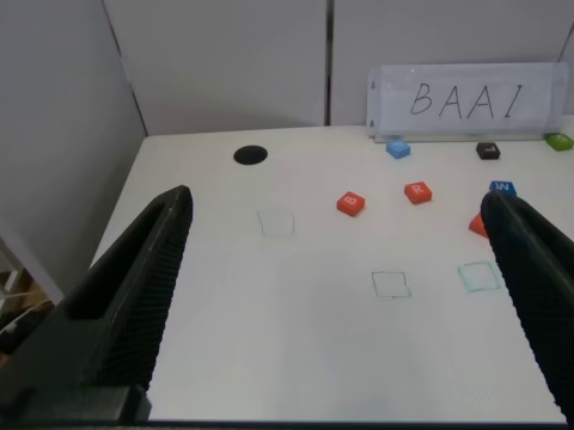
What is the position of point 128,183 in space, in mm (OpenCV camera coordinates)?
(-255, -51, 635)

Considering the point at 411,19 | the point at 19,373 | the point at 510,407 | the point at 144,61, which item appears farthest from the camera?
the point at 144,61

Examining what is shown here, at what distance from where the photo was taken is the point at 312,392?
1.243 ft

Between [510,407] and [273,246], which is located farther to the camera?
[273,246]

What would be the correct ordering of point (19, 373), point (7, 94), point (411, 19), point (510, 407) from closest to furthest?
point (19, 373)
point (510, 407)
point (7, 94)
point (411, 19)

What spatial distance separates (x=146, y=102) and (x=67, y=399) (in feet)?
2.495

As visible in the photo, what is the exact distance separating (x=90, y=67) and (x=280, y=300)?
1.670ft

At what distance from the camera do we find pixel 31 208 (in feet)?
1.802

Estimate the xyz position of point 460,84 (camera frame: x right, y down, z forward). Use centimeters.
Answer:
(30.2, -22.7, 65.2)

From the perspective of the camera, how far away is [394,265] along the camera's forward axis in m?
0.485

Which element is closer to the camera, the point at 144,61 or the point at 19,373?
the point at 19,373

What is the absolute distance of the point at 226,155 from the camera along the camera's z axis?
67.9 cm

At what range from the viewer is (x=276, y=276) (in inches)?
19.05

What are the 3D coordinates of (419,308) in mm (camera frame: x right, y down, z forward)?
(153, 109, 440)

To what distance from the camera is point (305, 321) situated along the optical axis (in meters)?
0.435

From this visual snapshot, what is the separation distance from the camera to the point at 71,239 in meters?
0.625

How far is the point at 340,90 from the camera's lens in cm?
68.5

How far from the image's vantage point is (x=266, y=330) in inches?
16.93

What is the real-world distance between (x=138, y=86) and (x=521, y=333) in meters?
0.722

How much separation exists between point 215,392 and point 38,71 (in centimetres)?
49.5

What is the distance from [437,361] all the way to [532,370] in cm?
9.6

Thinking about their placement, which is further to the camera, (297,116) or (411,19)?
(297,116)

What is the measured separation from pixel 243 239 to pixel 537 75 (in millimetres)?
573
